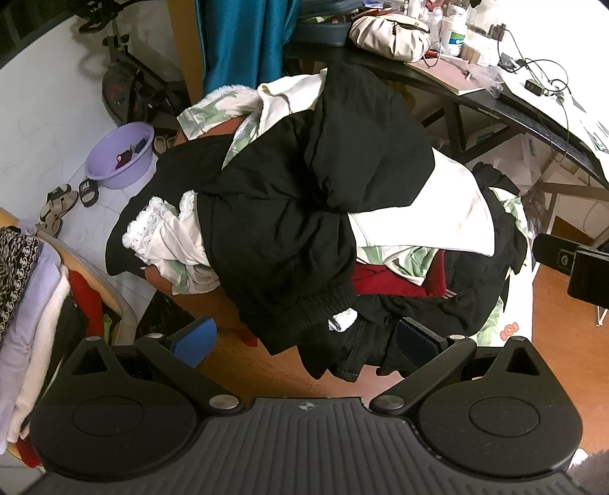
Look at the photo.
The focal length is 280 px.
the depth at the surface at (x=209, y=150), in mm? Leave out the unit.

470

The surface at (x=337, y=185) and the surface at (x=149, y=268): which one is nearer to the camera?

surface at (x=337, y=185)

Distance of the surface at (x=461, y=55) from the lens, in mm? Leave out the unit.

580

i need the depth for the surface at (x=409, y=132)
(in mm) Leave out the unit.

434

how far is it the surface at (x=461, y=55) to the surface at (x=299, y=327)
(in mm) Leave out the unit.

841

What's the camera depth reading for the surface at (x=299, y=327), in mm? Leave out the unit.

412

The surface at (x=425, y=144) is how far from the camera, in mm? Leave out the unit.

449

